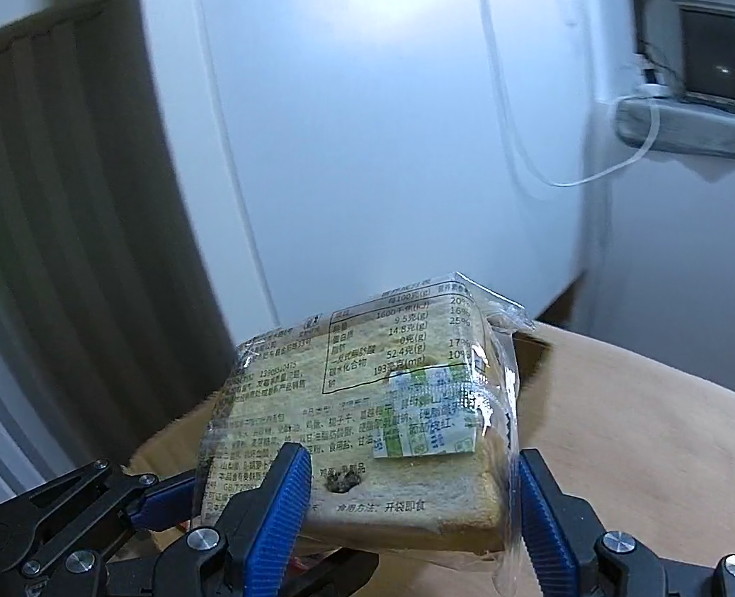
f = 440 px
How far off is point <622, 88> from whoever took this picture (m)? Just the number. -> 0.675
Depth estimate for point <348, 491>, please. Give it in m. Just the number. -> 0.106
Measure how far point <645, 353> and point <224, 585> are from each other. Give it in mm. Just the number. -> 856
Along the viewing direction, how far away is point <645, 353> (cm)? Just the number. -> 71.0
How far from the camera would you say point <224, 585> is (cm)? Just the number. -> 6.4
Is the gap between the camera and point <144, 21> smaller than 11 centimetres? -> nope
